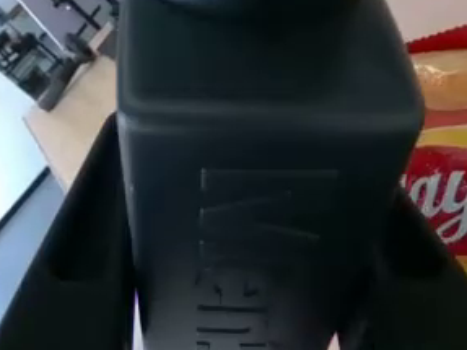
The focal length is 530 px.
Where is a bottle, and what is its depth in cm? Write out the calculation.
Position in the image: (272, 100)
Opposite edges: (119, 128), (418, 128)
Span in pixels = 418 - 119 = 299 px
Physical span ≈ 3.4 cm
Distance from the camera = focal length · physical span / span in pixels = 530 · 3.4 / 299 = 6.0 cm
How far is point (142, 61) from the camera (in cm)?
6.2
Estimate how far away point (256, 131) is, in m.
0.059
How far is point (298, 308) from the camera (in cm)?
8.6
